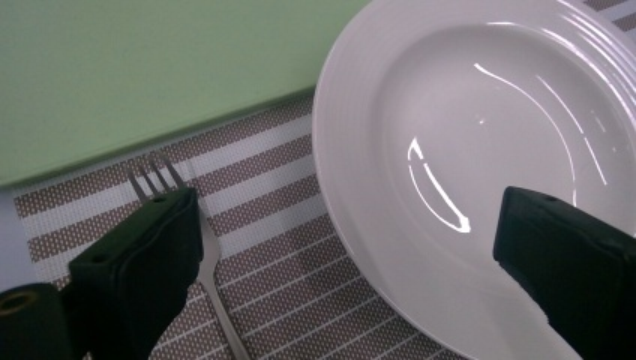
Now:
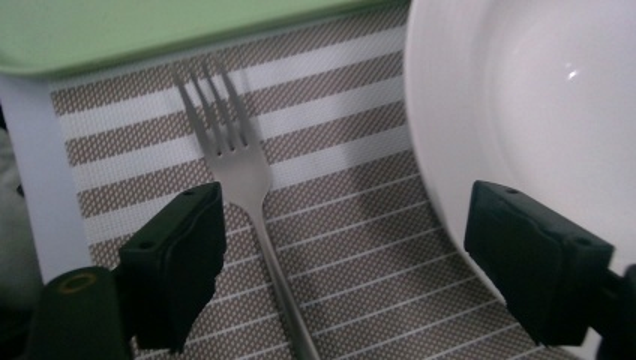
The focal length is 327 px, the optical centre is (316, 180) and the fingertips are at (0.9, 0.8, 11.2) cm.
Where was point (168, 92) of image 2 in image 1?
[124, 185]
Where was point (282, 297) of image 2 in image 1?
[239, 355]
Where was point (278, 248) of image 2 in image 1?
[231, 310]
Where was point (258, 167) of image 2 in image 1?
[208, 240]
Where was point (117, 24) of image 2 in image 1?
[76, 134]
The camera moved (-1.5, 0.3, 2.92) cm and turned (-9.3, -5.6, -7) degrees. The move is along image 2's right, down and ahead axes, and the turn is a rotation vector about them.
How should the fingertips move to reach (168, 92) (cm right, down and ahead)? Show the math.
In image 1: (124, 185)
Lens distortion: small
Without the rotation = (124, 185) rotated by (9.3, 5.6, 7) degrees = (166, 112)
Parallax in y = 112 - 92 = 20 px
Pixels from centre = 112 - 180 = -68 px
Depth = (focal length * move down - pixels from centre * move ahead) / parallax = (327 * 0.3 - (-68) * 2.92) / 20 = (98.1 - (-198.56)) / 20 = 296.66 / 20 = 14.8 cm
Right of the camera ≈ -6.8 cm
Down from the camera ≈ -4.1 cm
Offset = (right, down, depth) - fingertips = (-6.8, -4.1, 14.8) - (0.9, 0.8, 11.2) = (-7.7, -4.9, 3.6) cm
If I closed now, would that point be between the fingertips? no
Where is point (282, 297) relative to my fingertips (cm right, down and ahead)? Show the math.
In image 1: (239, 355)
Lens distortion: small, but there's too little parallax to triangulate reliably
Depth ≈ 13.6 cm
Right of the camera = (x - centre x) * depth / focal length = (282 - 316) * 13.6 / 327 = -1.4 cm
Down from the camera = (y - centre y) * depth / focal length = (297 - 180) * 13.6 / 327 = 4.9 cm
Offset = (right, down, depth) - fingertips = (-1.4, 4.9, 13.6) - (0.9, 0.8, 11.2) = (-2.3, 4.1, 2.4) cm
If I closed now, would that point be between the fingertips? no
